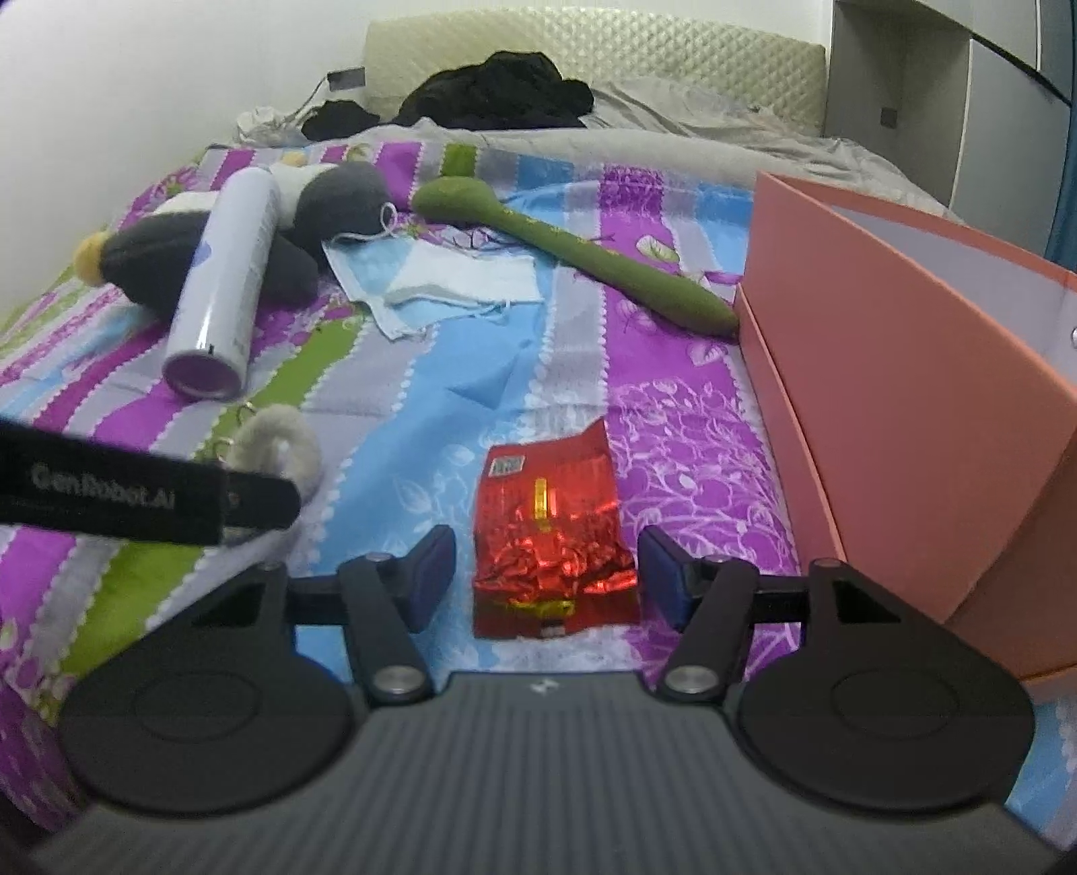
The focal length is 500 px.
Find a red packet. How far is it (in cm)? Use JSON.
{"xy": [555, 569], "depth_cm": 14.9}
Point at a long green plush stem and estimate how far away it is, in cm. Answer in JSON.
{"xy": [450, 198], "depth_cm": 54.4}
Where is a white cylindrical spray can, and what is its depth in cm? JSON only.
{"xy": [207, 351], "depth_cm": 25.2}
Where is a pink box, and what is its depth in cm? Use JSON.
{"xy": [910, 353], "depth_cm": 10.7}
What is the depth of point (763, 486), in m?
0.206
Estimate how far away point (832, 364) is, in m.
0.165
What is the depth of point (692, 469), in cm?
21.6
